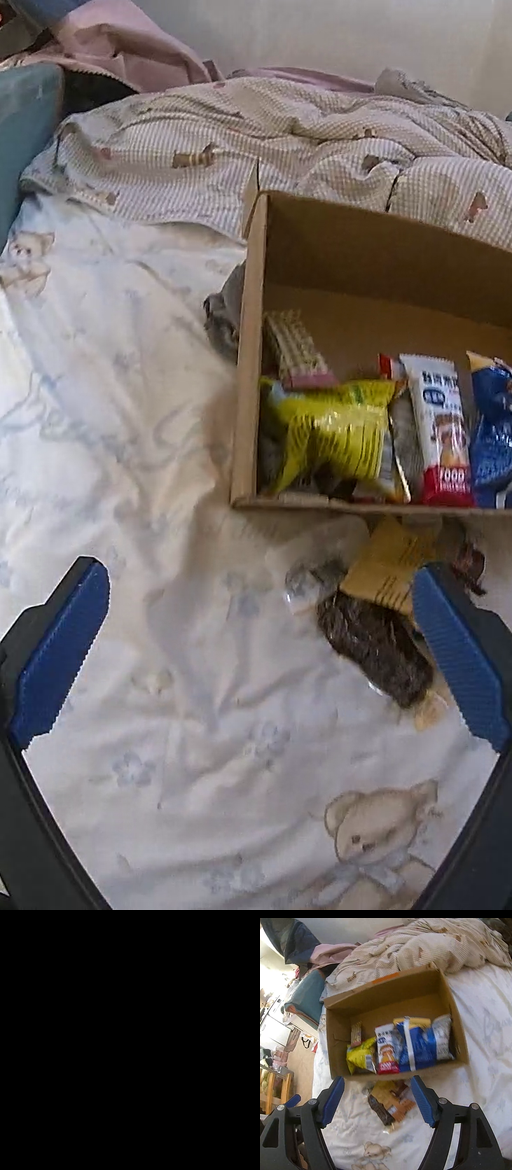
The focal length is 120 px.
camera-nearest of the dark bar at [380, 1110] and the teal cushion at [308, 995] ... the dark bar
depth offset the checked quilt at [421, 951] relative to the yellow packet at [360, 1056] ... 63 mm
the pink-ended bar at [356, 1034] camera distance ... 308 mm
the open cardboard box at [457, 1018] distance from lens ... 172 mm
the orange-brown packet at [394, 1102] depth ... 222 mm
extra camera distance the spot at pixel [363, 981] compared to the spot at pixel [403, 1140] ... 346 mm
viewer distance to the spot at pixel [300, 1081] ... 1179 mm
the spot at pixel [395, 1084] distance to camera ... 243 mm
